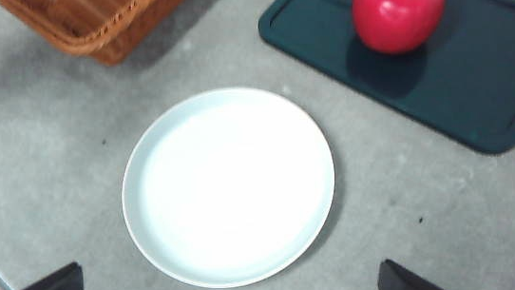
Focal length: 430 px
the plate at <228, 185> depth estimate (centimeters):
38
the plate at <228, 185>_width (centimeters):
19
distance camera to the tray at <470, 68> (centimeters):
39
